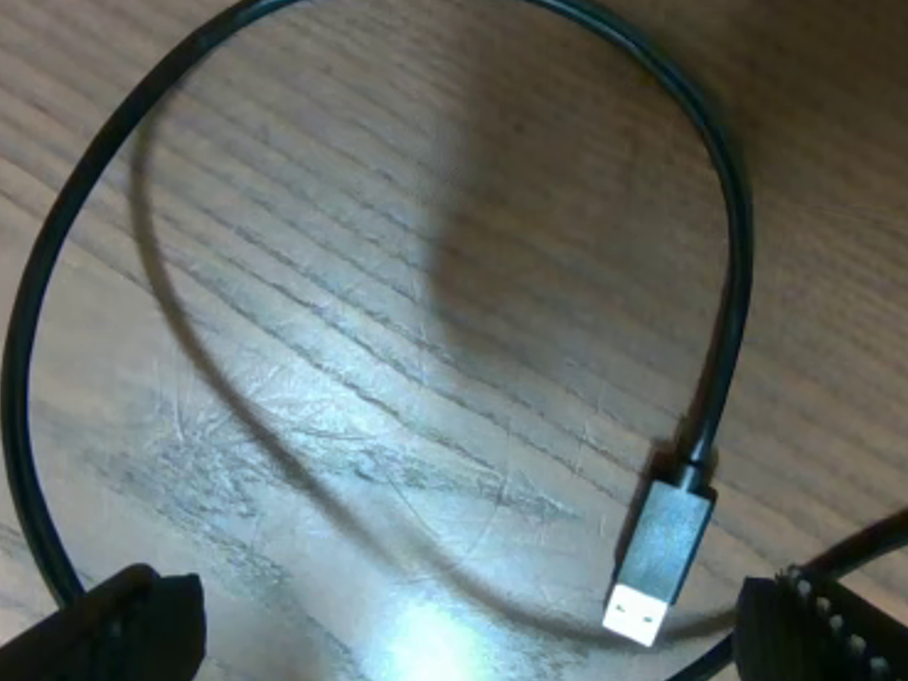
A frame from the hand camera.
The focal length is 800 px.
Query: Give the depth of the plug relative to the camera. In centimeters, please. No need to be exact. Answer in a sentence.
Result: I'd estimate 17 centimeters.
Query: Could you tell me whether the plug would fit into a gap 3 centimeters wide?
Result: yes
